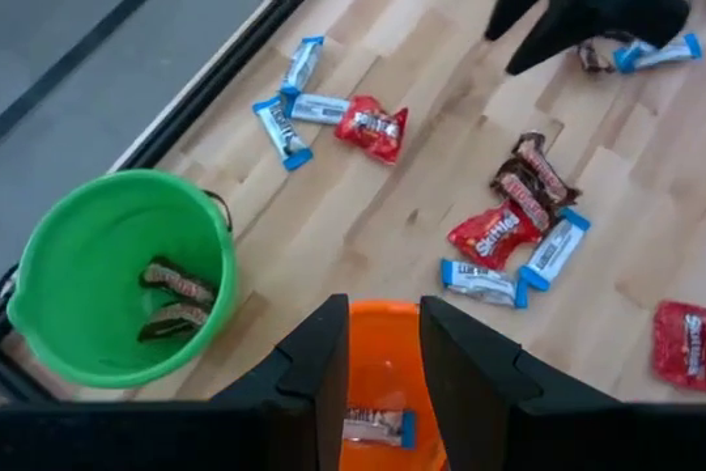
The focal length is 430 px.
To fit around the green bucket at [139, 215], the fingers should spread 169 mm.
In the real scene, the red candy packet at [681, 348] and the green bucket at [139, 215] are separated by 539 mm, point to point.
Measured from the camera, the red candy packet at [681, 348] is 416 mm away.
